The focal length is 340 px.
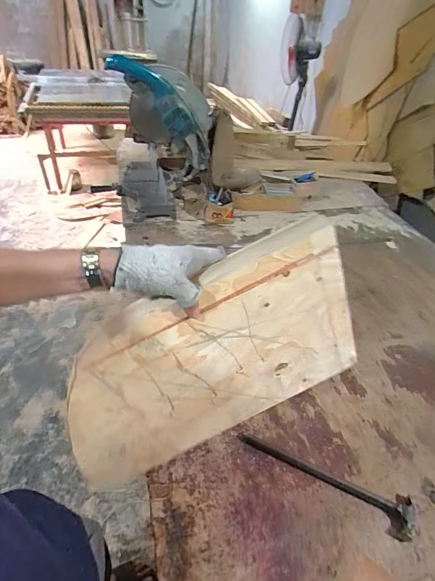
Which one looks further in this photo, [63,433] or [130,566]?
[63,433]

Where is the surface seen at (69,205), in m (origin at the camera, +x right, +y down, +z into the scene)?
(-1.120, -0.640, 2.606)

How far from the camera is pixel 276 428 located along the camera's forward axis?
0.679m

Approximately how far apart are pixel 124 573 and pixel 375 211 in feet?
4.817

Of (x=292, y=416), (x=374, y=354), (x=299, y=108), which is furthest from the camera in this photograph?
(x=299, y=108)

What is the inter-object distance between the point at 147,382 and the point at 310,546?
36.0cm

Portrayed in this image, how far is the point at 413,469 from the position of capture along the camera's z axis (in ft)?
2.069

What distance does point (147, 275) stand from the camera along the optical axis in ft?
1.309

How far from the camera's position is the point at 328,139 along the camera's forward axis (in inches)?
65.21

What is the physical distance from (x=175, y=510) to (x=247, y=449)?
6.38 inches

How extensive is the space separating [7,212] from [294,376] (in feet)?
8.679

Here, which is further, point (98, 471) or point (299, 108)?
point (299, 108)

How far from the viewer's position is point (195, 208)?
1305mm

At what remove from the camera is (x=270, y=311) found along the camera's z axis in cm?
48.5

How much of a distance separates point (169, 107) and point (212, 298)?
925mm

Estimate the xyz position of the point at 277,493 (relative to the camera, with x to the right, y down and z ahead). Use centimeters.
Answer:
(10.3, 34.9, 59.3)

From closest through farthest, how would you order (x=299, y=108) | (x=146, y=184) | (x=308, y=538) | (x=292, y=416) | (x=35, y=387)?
(x=308, y=538), (x=292, y=416), (x=146, y=184), (x=35, y=387), (x=299, y=108)

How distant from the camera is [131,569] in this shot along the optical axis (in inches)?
41.34

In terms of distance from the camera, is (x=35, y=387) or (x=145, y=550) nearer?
(x=145, y=550)

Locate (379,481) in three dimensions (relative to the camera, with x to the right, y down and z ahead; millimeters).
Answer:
(287, 338, 611)

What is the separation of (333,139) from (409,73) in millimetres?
373

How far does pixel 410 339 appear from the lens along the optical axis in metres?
0.859

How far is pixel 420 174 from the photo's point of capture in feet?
5.127
